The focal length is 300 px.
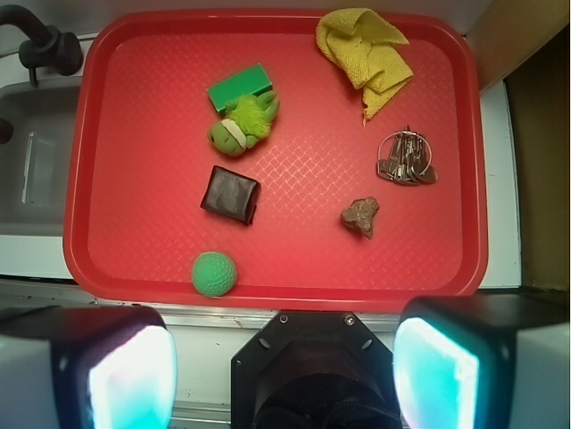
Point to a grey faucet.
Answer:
(40, 40)

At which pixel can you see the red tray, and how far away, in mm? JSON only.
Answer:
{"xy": [143, 107], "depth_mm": 305}

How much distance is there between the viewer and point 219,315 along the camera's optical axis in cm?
29.2

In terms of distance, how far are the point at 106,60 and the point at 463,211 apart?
41.2 cm

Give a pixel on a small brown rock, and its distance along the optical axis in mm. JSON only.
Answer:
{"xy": [361, 217], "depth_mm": 274}

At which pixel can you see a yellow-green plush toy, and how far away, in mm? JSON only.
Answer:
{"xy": [242, 126], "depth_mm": 277}

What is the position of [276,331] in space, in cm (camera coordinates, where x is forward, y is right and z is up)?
(26.9, 0.5, -10.3)

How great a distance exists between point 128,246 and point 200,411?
180mm

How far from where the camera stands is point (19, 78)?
325 millimetres

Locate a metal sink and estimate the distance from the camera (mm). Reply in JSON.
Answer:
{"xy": [37, 170], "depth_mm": 316}

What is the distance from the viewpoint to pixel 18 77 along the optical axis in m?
0.325

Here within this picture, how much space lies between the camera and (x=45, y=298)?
0.301 meters

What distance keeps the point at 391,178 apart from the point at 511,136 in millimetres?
152

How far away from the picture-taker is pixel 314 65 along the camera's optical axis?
0.306 metres

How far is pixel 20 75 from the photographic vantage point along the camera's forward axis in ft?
1.067

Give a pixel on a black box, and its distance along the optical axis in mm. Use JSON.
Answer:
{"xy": [232, 194], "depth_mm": 278}

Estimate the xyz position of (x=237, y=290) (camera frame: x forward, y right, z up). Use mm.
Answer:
(280, -32, -68)

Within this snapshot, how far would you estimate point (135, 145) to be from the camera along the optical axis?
11.89 inches

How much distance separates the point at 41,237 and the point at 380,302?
361 mm

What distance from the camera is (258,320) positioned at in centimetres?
28.8
